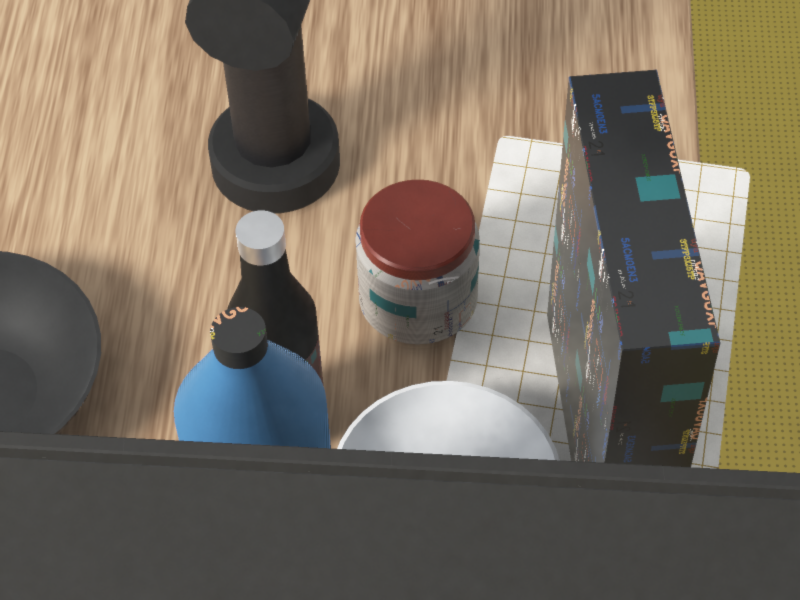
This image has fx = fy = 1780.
The jar at (x=417, y=261) has a depth from the camera of 1.25 m.
The 3D distance between the box at (x=627, y=280) and the jar at (x=417, y=261) comes to 0.25 m.
Comparing how far point (x=700, y=478) and the box at (x=627, y=280) are from the camera, the farther is the box at (x=627, y=280).
The camera's distance to point (x=296, y=272) comes out to 1.36 m.
From the viewpoint of this photo, point (x=631, y=391) is 1.03 m away.
